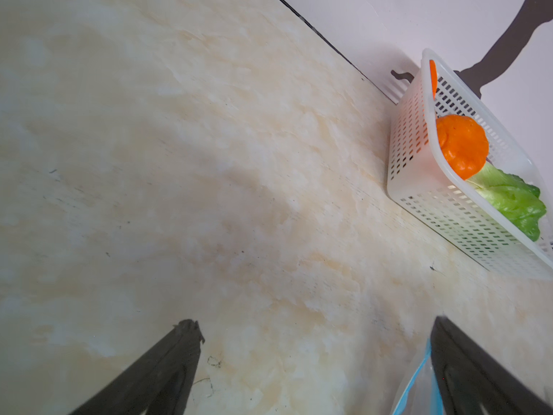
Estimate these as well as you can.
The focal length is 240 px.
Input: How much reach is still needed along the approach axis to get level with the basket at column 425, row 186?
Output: 20.1 cm.
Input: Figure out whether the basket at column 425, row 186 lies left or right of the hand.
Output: Right, I think.
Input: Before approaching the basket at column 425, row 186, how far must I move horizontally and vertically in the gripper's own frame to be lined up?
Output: It's 13.9 cm right and 3.3 cm down.
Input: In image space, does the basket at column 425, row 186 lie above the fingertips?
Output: Yes.
